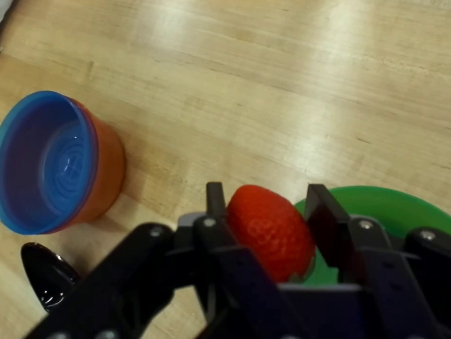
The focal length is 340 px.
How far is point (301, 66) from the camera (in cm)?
25.8
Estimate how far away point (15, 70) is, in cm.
41.3
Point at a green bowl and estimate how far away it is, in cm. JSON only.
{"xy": [399, 202], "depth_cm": 18.2}
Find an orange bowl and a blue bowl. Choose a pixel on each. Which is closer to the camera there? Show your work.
Orange bowl: pixel (112, 173), depth: about 29.0 cm
Blue bowl: pixel (67, 170), depth: about 32.5 cm
Depths: 29.0 < 32.5
Answer: orange bowl
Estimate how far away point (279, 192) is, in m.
0.251
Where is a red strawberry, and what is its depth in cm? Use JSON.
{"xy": [271, 231], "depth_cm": 14.5}
